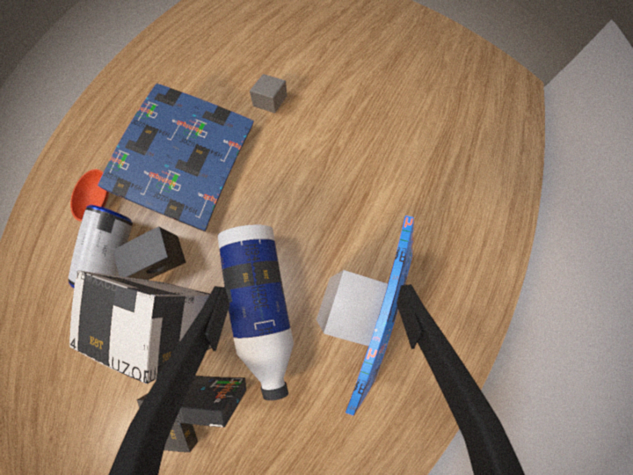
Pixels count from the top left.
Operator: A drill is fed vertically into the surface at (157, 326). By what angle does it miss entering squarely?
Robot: 90 deg
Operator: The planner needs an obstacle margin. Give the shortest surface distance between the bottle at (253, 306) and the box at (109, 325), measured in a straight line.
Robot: 0.016 meters
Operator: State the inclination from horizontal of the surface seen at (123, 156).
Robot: 20 deg
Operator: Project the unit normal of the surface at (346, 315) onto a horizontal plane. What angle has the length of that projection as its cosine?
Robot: 90 deg
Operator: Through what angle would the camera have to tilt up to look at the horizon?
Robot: 78 deg
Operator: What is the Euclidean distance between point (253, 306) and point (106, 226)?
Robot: 0.212 meters
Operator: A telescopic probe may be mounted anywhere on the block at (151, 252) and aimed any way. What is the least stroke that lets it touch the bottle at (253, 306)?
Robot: 0.059 meters
